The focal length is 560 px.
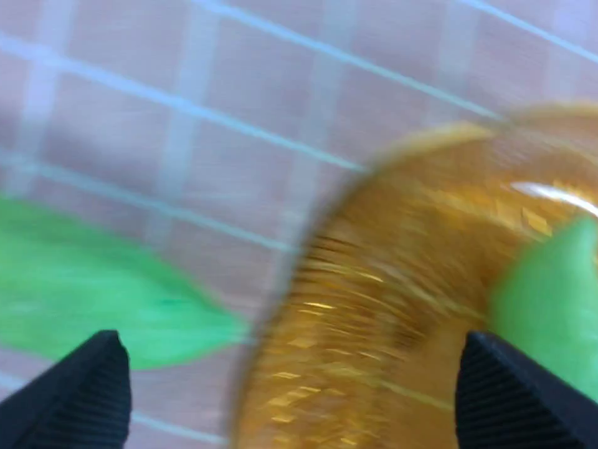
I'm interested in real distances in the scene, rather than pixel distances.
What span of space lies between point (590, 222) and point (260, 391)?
137 millimetres

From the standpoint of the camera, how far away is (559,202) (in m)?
0.233

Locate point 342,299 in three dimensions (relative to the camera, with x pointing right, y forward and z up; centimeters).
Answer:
(1.7, 22.0, -2.9)

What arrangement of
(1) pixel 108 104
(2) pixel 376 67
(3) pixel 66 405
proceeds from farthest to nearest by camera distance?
(2) pixel 376 67 > (1) pixel 108 104 > (3) pixel 66 405

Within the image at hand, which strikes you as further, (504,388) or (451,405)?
(451,405)

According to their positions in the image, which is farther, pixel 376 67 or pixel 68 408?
pixel 376 67

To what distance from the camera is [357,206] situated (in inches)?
8.81

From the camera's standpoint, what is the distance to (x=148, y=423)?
0.211 metres

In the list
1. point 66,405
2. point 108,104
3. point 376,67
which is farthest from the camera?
point 376,67

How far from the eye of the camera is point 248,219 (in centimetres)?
21.8

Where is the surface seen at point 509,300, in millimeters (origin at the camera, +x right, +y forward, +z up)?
(83, 224, -30)

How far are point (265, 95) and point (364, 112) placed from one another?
0.134 ft

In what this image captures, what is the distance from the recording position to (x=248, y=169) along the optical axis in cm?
21.8

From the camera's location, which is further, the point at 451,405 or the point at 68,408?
the point at 451,405

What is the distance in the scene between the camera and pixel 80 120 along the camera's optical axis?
7.97 inches

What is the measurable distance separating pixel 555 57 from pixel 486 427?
197 mm

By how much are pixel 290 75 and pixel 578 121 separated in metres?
0.107

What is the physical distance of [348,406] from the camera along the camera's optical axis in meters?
0.221

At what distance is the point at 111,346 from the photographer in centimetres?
10.4

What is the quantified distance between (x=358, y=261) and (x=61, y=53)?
0.439ft

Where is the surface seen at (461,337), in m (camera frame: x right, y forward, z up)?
(0.068, 0.237, -0.047)

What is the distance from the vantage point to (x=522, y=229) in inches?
9.17
